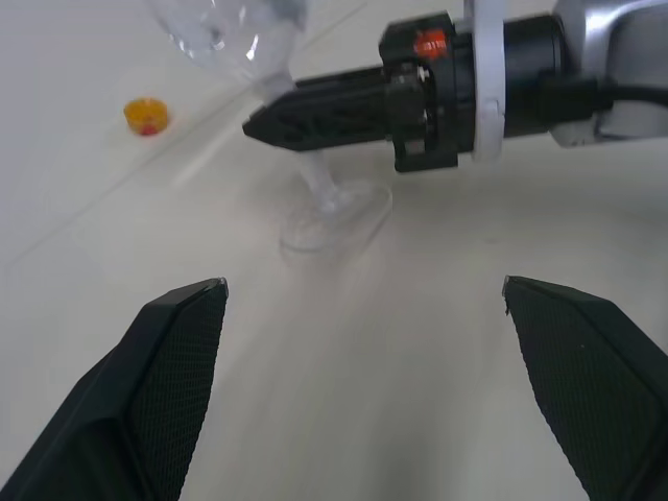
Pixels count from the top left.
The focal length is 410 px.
### Can you estimate how wide the small yellow cap near (145,114) actually is? (Unit: centimetres) Roughly is fine.
3

